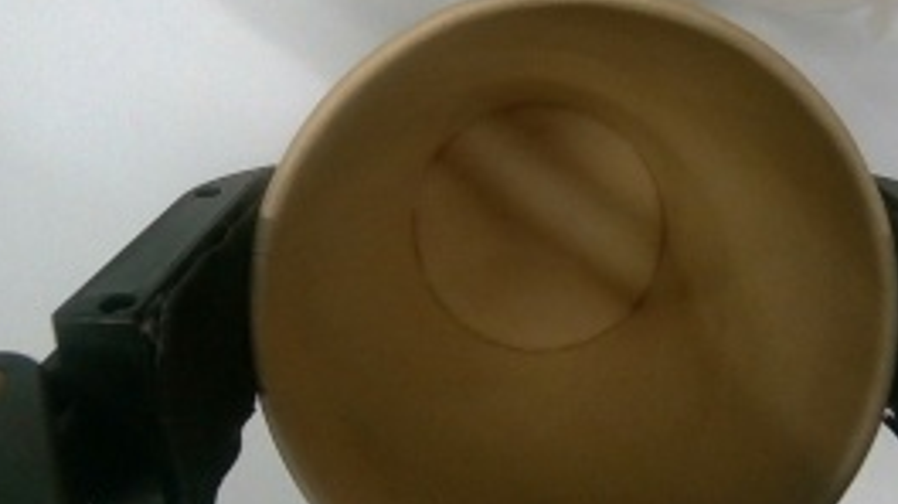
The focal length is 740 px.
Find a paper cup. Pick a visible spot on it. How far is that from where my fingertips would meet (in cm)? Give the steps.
Where the fingertips would meet: pixel (540, 223), depth ≈ 11.2 cm
Paper cup: pixel (573, 284), depth ≈ 16.0 cm
Ahead = object depth - fingertip depth = 16.0 - 11.2 = 4.8 cm
Right of the fingertips ≈ 1.1 cm
Down from the fingertips ≈ 1.6 cm
Distance = √(ahead² + right² + down²) = √(4.8² + 1.1² + 1.6²) = 5.2 cm
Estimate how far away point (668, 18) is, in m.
0.074
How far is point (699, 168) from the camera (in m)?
0.117
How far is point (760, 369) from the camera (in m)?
0.097
